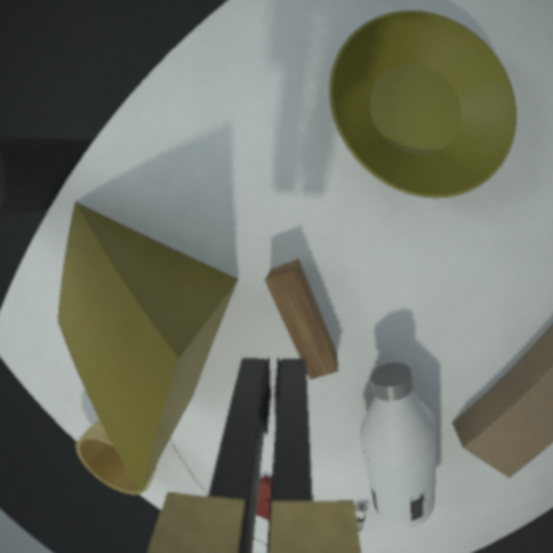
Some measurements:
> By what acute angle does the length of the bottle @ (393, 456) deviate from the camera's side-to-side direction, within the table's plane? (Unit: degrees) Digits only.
75
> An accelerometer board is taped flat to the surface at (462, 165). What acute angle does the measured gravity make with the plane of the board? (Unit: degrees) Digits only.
41
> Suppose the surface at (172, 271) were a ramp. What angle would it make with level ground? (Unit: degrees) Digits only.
90
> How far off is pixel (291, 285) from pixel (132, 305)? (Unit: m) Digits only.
0.099
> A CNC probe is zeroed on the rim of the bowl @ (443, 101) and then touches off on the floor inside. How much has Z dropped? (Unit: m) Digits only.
0.031
